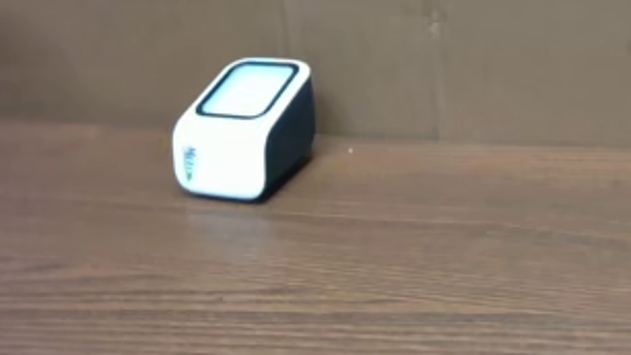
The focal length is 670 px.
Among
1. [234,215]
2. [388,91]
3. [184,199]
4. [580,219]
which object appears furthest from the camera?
[388,91]

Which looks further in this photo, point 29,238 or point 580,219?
point 29,238

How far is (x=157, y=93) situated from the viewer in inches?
30.45

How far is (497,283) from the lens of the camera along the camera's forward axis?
16.75 inches

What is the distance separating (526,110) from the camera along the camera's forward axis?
60.3 cm

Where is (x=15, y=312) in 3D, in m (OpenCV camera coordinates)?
(-0.191, 0.088, 0.484)

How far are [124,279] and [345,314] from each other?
168 millimetres

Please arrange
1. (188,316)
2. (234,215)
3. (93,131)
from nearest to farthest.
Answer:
(188,316)
(234,215)
(93,131)

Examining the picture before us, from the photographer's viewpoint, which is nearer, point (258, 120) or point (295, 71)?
point (258, 120)

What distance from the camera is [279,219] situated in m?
0.549

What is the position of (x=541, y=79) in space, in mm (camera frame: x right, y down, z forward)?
(206, -90, 585)

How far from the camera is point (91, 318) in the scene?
1.525ft

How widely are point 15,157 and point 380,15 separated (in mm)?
400

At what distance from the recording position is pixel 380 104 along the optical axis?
0.664 metres

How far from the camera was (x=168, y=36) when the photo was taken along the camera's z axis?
0.735 meters

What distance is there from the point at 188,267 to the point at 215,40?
11.45 inches

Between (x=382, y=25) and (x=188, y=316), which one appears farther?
(x=382, y=25)

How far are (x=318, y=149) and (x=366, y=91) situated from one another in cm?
7.4

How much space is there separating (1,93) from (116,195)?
327 mm

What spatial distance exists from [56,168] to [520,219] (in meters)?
0.457

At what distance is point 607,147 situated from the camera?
1.917ft

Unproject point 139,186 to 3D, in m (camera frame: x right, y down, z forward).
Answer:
(-0.153, 0.008, 0.641)

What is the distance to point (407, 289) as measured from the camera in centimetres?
43.5
